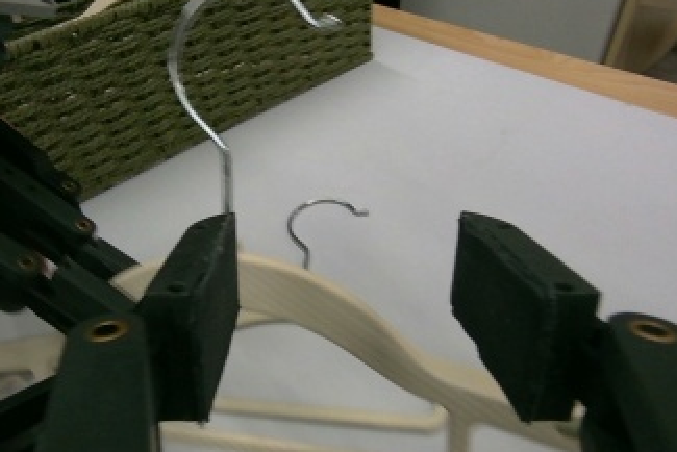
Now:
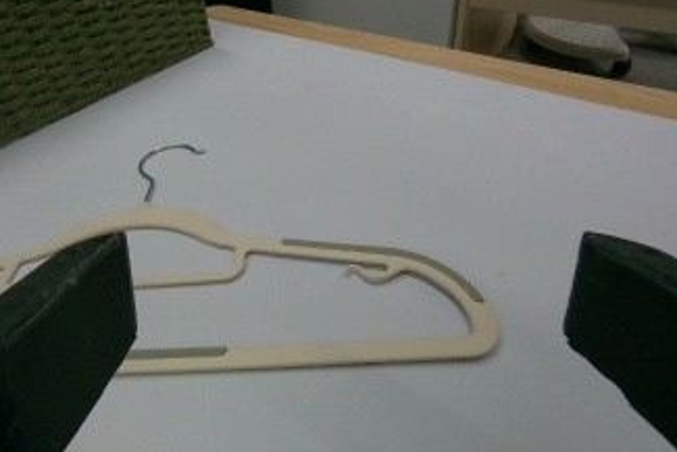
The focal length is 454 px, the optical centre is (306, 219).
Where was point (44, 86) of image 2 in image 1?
[195, 106]
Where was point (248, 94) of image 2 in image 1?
[424, 133]
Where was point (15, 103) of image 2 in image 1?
[163, 124]
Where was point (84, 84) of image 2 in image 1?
[234, 103]
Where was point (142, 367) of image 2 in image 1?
out of view
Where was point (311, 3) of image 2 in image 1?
out of view
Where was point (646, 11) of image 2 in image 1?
out of view
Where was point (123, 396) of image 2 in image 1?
out of view
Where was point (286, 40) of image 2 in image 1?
[460, 59]
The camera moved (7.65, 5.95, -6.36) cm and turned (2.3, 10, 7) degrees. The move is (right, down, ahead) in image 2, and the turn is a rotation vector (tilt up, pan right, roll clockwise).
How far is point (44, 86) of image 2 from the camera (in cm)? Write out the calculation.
In image 1: (195, 106)
Lens distortion: small
With the camera's turn undone = (195, 106) rotated by (-2.3, -10, -7) degrees = (95, 139)
Parallax in y = 139 - 86 = 53 px
Pixels from centre = 139 - 219 = -80 px
Depth = (focal length * move down - pixels from centre * move ahead) / parallax = (454 * 5.95 - (-80) * (-6.36)) / 53 = (2701.3 - 508.8) / 53 = 2192.5 / 53 = 41.4 cm
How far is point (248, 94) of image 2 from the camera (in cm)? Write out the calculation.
In image 1: (424, 133)
Lens distortion: small
With the camera's turn undone = (424, 133) rotated by (-2.3, -10, -7) degrees = (332, 145)
Parallax in x = 332 - 248 = 84 px
Pixels from centre = 332 - 306 = 26 px
Depth = (focal length * move right - pixels from centre * move ahead) / parallax = (454 * 7.65 - 26 * (-6.36)) / 84 = (3473.1 - (-165.36)) / 84 = 3638.46 / 84 = 43.3 cm
